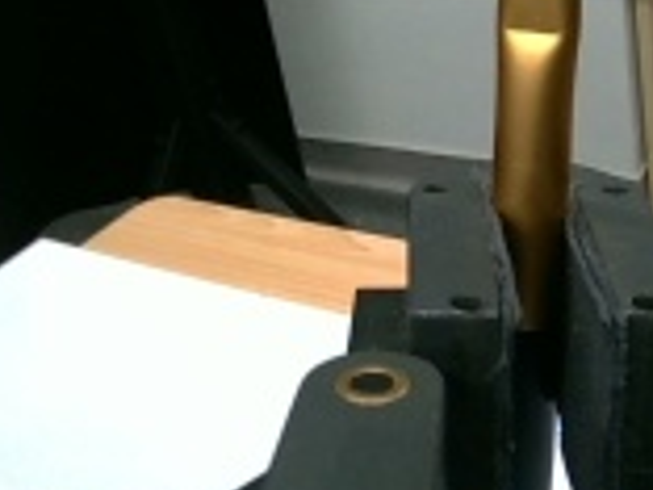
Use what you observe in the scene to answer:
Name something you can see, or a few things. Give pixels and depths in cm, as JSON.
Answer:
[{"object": "thin brush", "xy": [537, 60], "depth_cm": 9.1}]

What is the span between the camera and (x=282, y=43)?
5.929 ft

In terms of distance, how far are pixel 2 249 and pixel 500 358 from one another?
1.591 metres

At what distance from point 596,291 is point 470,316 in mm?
14

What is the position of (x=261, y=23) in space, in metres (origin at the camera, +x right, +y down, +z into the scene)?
(-0.103, -0.368, 1.508)

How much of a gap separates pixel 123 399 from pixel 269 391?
0.255ft

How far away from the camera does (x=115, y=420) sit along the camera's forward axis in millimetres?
470

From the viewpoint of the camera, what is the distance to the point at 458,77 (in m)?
1.610

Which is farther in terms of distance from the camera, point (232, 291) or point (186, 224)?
point (186, 224)

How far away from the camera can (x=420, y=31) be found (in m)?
1.603

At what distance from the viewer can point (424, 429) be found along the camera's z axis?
0.215 ft

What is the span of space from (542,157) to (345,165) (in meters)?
1.805

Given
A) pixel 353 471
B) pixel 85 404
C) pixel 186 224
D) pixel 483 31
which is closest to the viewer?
pixel 353 471

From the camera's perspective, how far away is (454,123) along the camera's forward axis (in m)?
1.675

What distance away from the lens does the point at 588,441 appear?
0.276ft

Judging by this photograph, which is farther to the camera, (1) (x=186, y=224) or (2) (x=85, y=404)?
(1) (x=186, y=224)

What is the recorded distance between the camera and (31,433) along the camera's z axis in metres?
0.478

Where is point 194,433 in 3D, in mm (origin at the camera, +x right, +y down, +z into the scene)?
(-60, 88, 447)
